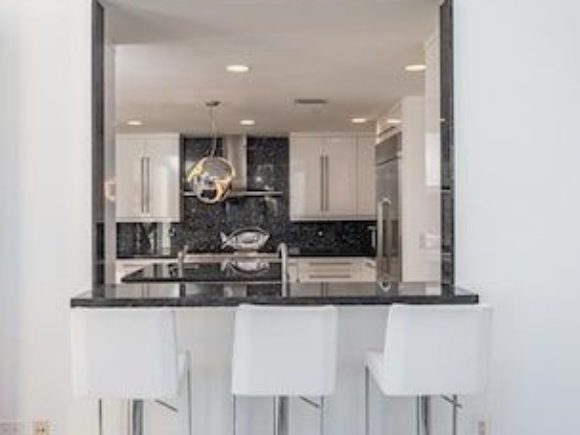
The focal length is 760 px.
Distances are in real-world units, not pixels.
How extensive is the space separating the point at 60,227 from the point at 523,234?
2.03 m

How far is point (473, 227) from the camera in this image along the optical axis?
335 cm

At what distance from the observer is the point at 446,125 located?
3.35 metres

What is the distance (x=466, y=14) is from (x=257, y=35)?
3.91ft

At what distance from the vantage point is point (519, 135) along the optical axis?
3.36 meters

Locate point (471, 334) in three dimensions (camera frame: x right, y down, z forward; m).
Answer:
(0.67, 0.43, 2.83)

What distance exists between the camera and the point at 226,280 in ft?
13.2

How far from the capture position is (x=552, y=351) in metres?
3.37

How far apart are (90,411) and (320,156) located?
5744 mm

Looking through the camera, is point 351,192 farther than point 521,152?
Yes

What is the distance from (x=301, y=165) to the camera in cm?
875

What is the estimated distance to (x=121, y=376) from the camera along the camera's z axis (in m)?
2.78

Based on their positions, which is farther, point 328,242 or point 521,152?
point 328,242

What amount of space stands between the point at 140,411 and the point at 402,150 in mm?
3672

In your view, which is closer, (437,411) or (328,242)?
(437,411)

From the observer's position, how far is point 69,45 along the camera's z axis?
10.9 ft

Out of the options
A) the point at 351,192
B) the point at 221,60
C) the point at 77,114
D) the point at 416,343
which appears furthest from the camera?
the point at 351,192

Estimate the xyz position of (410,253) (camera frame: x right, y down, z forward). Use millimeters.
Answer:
(903, 273, 5716)

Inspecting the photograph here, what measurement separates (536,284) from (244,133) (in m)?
5.68

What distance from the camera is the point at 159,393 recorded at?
9.16ft

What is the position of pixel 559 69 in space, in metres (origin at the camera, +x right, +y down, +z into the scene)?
(1.18, -0.65, 3.35)

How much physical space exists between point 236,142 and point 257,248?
4.05ft

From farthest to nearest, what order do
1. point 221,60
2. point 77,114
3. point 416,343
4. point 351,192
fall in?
point 351,192 > point 221,60 > point 77,114 > point 416,343
